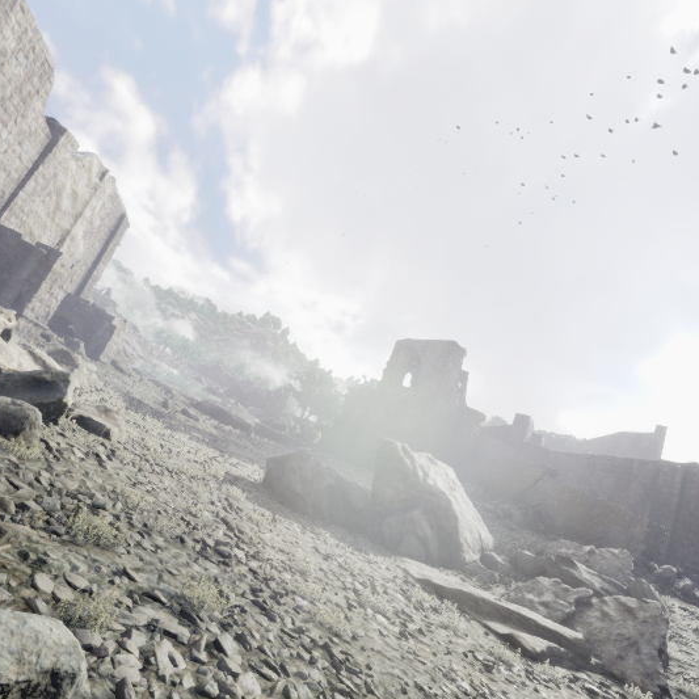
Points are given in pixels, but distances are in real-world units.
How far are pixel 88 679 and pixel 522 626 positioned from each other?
8.90 meters

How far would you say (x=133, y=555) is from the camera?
3.80m

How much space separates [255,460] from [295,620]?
1930 centimetres

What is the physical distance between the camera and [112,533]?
3.73m

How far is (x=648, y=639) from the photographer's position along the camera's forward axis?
824cm

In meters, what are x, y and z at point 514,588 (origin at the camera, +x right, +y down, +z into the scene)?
(4.87, 7.08, 11.99)

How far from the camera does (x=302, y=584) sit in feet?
18.6

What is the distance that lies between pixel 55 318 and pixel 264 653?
2934 cm

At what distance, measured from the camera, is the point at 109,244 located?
28.4m

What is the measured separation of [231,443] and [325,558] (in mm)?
18231

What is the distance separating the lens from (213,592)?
3516mm

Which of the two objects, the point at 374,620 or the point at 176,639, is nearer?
the point at 176,639

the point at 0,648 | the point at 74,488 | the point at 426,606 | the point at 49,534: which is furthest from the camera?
the point at 426,606

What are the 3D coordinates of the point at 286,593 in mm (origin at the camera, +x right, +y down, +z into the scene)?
(-763, 2975, 4898)

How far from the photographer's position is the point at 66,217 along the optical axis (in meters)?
22.8

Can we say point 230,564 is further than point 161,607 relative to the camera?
Yes

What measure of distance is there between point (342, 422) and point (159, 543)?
34.3m

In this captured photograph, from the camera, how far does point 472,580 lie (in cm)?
1220

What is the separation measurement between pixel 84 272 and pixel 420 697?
3064cm

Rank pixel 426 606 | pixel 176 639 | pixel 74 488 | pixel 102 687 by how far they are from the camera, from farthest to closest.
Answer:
pixel 426 606 → pixel 74 488 → pixel 176 639 → pixel 102 687

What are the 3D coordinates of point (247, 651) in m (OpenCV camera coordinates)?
(-0.80, 2.36, 3.12)

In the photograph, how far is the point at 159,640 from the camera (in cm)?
266

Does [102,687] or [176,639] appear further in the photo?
[176,639]
